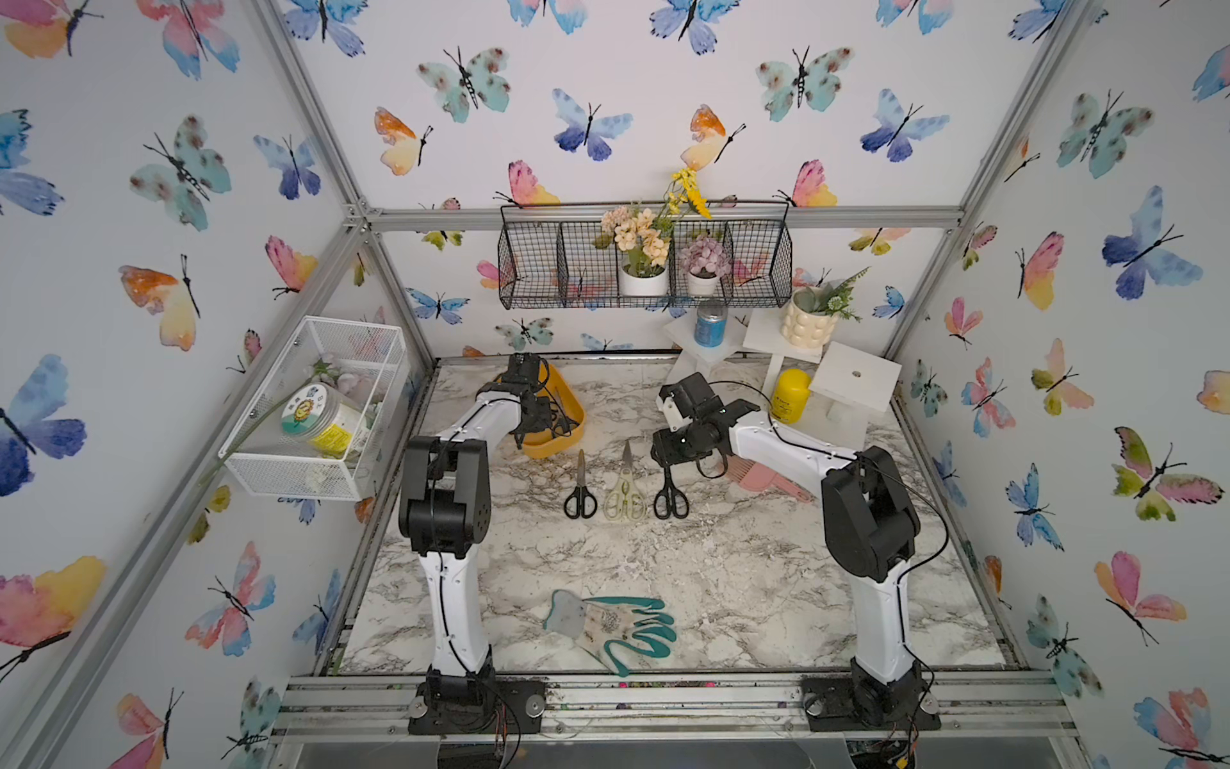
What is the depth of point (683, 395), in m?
0.795
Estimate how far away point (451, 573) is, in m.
0.588
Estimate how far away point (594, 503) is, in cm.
97.6
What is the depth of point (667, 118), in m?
0.849
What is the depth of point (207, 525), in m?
0.647
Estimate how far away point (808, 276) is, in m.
1.108
